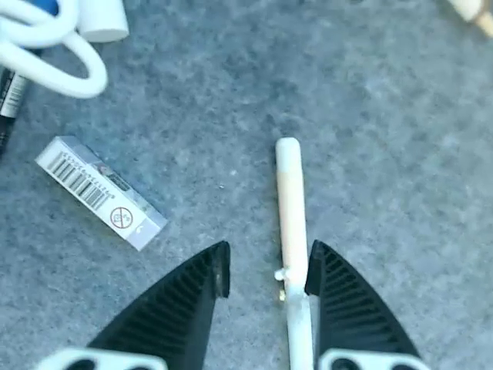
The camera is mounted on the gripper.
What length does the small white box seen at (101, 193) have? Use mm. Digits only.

58

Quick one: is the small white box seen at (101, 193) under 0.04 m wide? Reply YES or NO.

YES

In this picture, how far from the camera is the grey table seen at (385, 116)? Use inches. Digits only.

6.5

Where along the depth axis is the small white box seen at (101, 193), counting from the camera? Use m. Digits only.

0.149

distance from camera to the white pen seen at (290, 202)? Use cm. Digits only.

16.6

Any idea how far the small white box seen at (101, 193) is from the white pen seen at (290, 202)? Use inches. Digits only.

3.3

